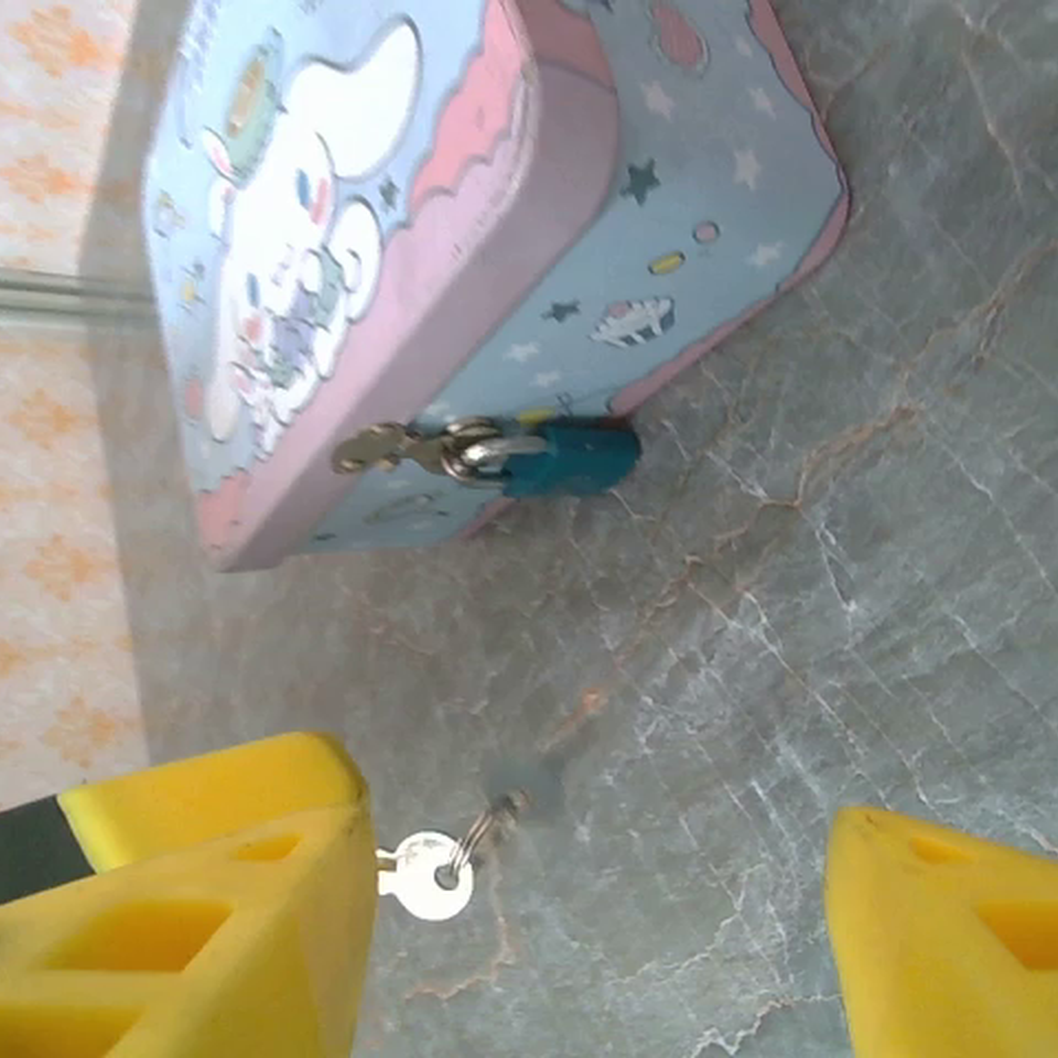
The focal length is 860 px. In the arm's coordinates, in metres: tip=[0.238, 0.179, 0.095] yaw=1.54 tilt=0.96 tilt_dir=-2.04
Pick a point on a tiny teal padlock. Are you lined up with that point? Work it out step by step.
Tiny teal padlock: pixel (554, 461)
Spot straight below the gripper: (994, 700)
Gap right in the image: about -0.089 m
Gap up in the image: about 0.038 m
Image right, in the arm's axes = (cos(yaw), sin(yaw)) = (cos(1.54), sin(1.54)) = (0.031, 1.000)
Image up, in the arm's axes = (-sin(yaw), cos(yaw)) = (-1.000, 0.031)
Move = gap right * image right + gap up * image up = -0.089 * (0.031, 1.000) + 0.038 * (-1.000, 0.031) = (-0.041, -0.088) m
Goal = tip + move = (0.238, 0.179) + (-0.041, -0.088) = (0.197, 0.091) m
Length of the move = sqrt((-0.041)^2 + (-0.088)^2) = 0.097 m
Lined up (within 0.02 m)? 0.097 >= 0.02, so no
